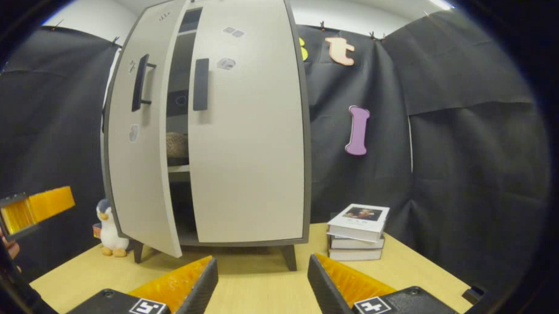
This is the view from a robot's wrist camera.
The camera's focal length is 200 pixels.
The camera sees the brownish shoe at (176, 146) at a depth of 0.395 meters.
Of the shoe cabinet at (233, 122) and the spot at pixel (394, 178), the camera is closer to the shoe cabinet at (233, 122).
The direct distance between the shoe cabinet at (233, 122) and the brownish shoe at (176, 146) works out to 0.143 meters.
Of the spot at pixel (335, 141) and the spot at pixel (198, 241), the camera is farther from the spot at pixel (335, 141).
The spot at pixel (171, 186) is at a depth of 0.666 meters.
The spot at pixel (282, 224) sits 0.426 meters from the camera.
